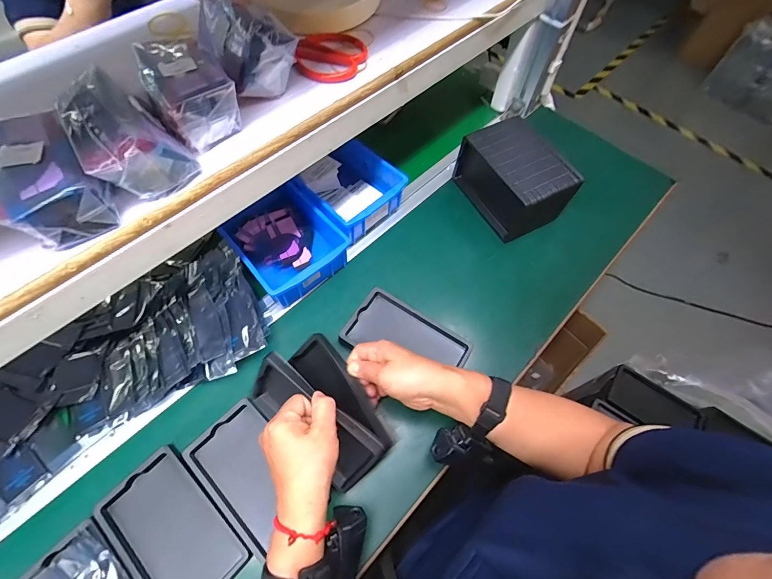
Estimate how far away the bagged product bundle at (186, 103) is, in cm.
33.6
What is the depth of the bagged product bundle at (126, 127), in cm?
30.4
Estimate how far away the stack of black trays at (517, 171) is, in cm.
59.2
